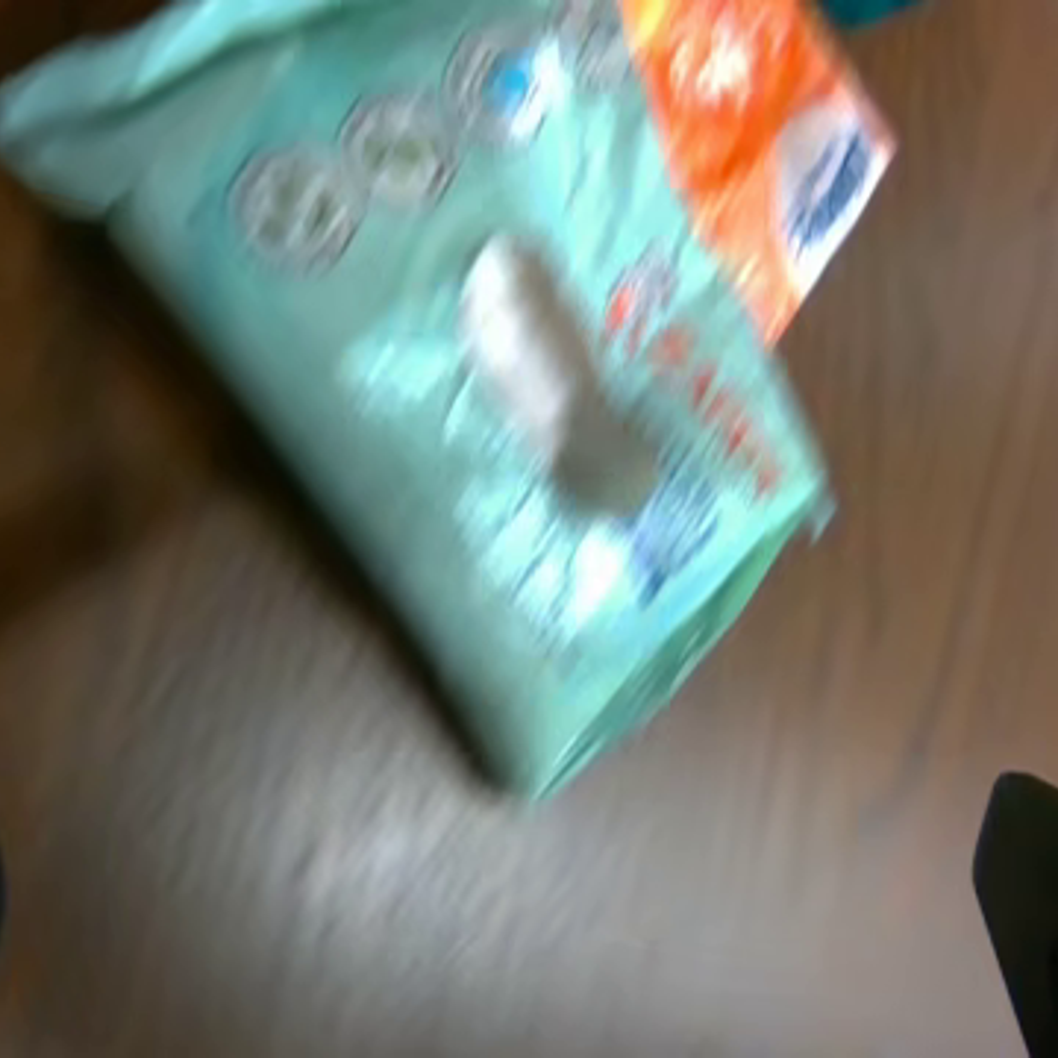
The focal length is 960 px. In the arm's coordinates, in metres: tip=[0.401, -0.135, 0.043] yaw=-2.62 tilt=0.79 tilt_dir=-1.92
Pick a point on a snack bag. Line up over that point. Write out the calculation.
Snack bag: at (374, 171)
Going straight down, the gripper lands at: (242, 777)
Error right in the picture ≈ 0.002 m
Error up in the picture ≈ 0.080 m
Picture right, in the arm's axes = (cos(yaw), sin(yaw)) = (cos(-2.62), sin(-2.62)) = (-0.867, -0.498)
Picture up, in the arm's axes = (-sin(yaw), cos(yaw)) = (0.498, -0.867)
Move = error right × picture right + error up × picture up = 0.002 × (-0.867, -0.498) + 0.080 × (0.498, -0.867) = (0.038, -0.070) m
Target = tip + move = (0.401, -0.135) + (0.038, -0.070) = (0.439, -0.205) m
Distance to move = √(0.038² + (-0.070)²) = 0.080 m
Lined up to begin with (within 0.02 m)? 0.080 ≥ 0.02, so no
